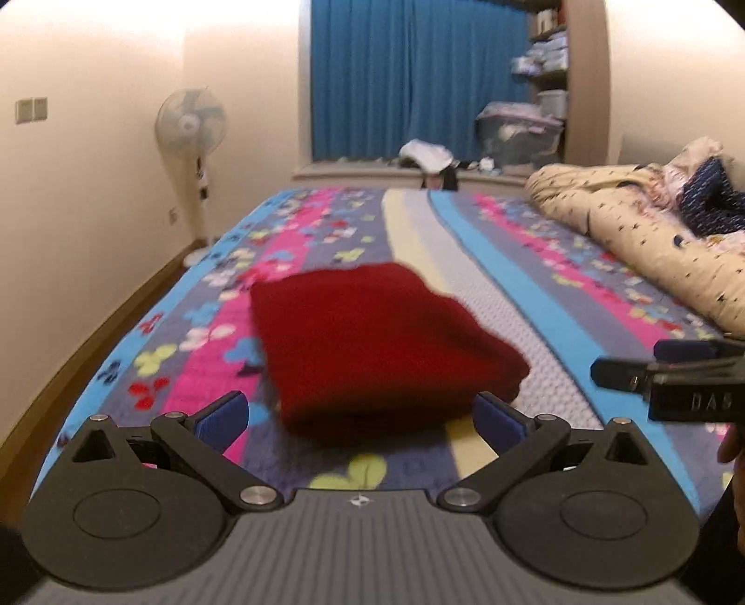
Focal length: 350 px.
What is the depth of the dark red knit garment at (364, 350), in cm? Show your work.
True span ≈ 22.4 cm
Endpoints: (267, 367), (484, 330)
Span in the image = √((484 - 267)² + (367 - 330)²) = 220 px
Depth = focal length × true span / span in the image = 350 × 22.4 / 220 = 35.6 cm
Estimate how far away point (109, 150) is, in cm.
117.3
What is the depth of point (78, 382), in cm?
102.1
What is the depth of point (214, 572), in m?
0.038
